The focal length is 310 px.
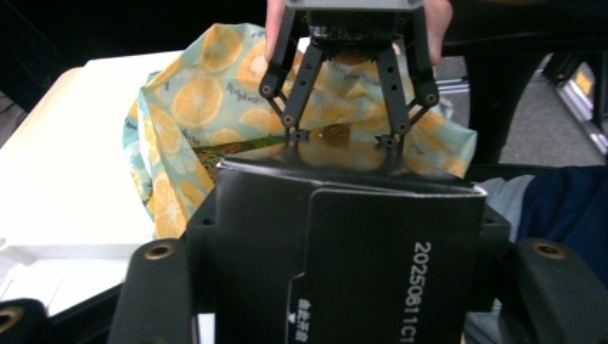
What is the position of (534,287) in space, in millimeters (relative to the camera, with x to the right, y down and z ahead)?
(45, 23, 60)

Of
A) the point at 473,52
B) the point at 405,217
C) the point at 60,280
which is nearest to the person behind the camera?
the point at 405,217

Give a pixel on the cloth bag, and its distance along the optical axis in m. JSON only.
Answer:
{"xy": [194, 101], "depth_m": 0.261}

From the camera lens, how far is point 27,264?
1.024ft

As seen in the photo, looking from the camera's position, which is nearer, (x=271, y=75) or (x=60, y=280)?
(x=271, y=75)

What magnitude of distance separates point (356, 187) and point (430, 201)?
16 millimetres

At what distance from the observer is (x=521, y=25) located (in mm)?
361

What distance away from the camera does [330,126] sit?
0.866ft

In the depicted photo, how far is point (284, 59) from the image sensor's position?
7.32 inches

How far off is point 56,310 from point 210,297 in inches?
11.95

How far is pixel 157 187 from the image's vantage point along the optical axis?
0.697ft

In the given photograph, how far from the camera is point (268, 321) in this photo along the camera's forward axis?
7.1 centimetres

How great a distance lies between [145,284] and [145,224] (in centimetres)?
30.5

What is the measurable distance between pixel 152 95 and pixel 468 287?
0.229 meters

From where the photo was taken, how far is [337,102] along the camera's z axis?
0.253 m

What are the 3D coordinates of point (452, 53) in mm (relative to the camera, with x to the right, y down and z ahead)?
(186, -147, 385)

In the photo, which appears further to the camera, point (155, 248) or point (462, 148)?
point (462, 148)

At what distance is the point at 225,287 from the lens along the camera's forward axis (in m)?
0.074

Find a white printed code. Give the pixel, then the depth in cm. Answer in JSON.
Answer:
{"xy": [419, 288], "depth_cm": 6.7}
